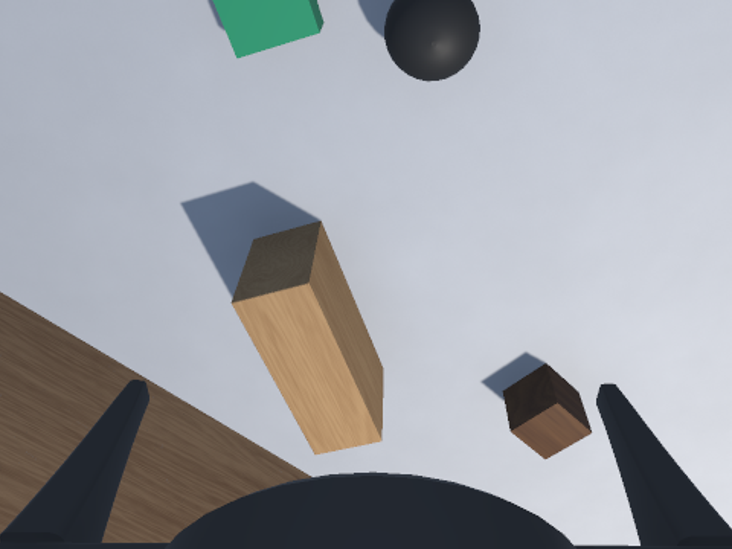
Looking at the ball seen at [432, 37] and pixel [244, 366], the camera sits closer to the ball seen at [432, 37].
Pixel [180, 444] lies at a distance from the block seen at [267, 23] of about 53.9 cm.
Measured from the camera, the block seen at [267, 23] is 27.7 cm away.
Seen from the camera, pixel [650, 20] lies at a depth of 28.8 cm.
Pixel [55, 462] has a depth from the camera of 59.7 cm.
Judging by eye, pixel [180, 444] is 70.5 cm from the camera.
The 3D distance between pixel [244, 366] and the ball seen at [432, 37] comes to 23.9 cm.
Looking through the camera, pixel [342, 337] is about 33.4 cm away.
